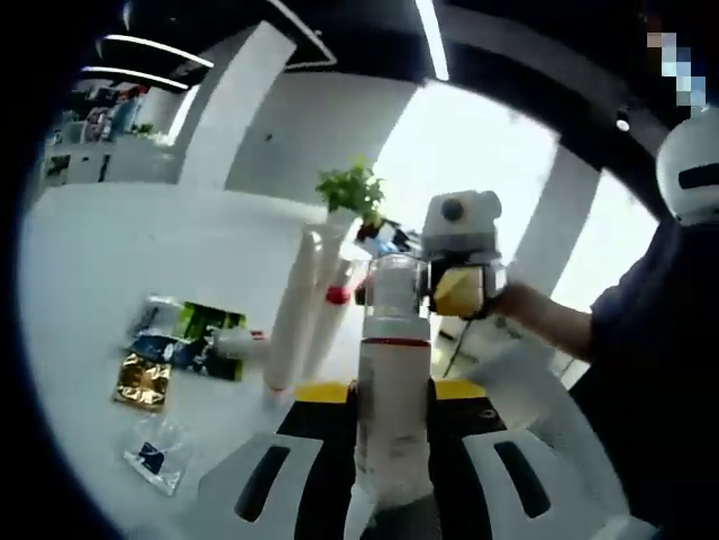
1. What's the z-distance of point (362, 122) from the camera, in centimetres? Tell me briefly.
Looking through the camera, point (362, 122) is about 224 centimetres away.
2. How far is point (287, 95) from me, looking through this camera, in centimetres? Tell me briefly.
Point (287, 95) sits 223 centimetres from the camera.
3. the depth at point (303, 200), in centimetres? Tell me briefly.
The z-distance from the camera to point (303, 200) is 257 centimetres.
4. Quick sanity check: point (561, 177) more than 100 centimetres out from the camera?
Yes
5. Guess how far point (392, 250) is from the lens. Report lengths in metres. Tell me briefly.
From the lens, point (392, 250) is about 1.04 metres away.
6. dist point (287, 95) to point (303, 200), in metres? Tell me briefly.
distance from point (287, 95) to point (303, 200) is roughly 1.53 metres
